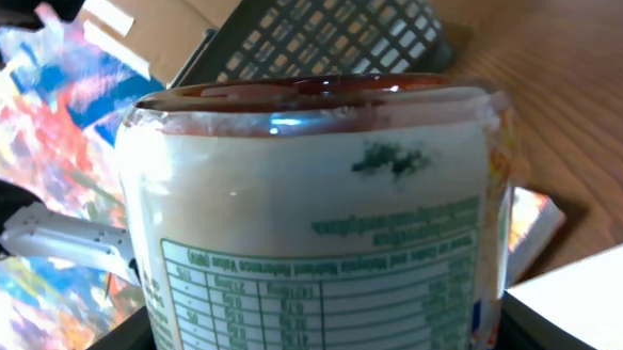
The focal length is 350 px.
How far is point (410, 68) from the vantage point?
491mm

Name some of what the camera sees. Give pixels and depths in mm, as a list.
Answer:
- orange box (533, 222): 229 mm
- tub (320, 217): 47 mm

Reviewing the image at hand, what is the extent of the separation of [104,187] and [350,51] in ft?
3.235

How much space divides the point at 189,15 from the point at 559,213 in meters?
0.894

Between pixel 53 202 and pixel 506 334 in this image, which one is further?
pixel 53 202

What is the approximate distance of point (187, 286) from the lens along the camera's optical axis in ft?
0.177

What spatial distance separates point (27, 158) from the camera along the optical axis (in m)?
1.047

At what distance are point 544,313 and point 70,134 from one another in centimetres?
118.9

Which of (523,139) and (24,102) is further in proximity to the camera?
(24,102)

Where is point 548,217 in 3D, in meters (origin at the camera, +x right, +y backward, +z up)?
(0.160, -0.229, -0.028)

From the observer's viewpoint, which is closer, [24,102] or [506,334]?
[506,334]

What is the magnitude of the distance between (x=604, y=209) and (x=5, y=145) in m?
1.358

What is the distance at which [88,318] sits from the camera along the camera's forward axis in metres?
1.371

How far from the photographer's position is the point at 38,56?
35.51 inches

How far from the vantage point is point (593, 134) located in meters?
0.249

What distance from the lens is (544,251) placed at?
230 mm

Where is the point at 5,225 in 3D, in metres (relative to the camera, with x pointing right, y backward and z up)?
(-0.413, -0.471, -0.068)

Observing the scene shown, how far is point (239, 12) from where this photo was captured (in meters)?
0.425
